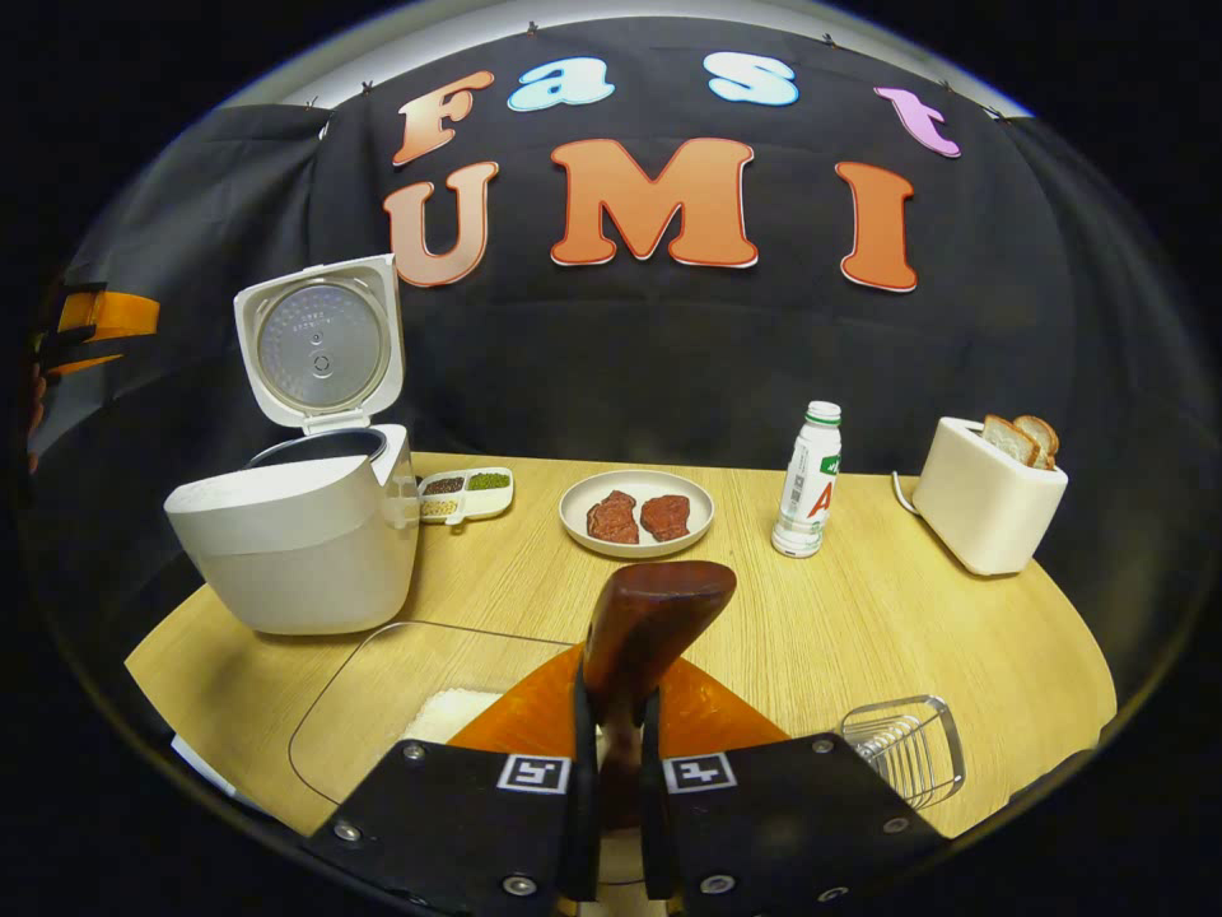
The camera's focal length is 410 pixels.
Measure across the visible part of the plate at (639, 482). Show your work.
Physical size ≈ 20.6 cm
Opposite edges: (559, 513), (713, 513)
Size in the image = 713 − 559 = 154 px
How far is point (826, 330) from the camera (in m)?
0.602
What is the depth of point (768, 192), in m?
0.512
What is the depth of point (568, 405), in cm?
76.5
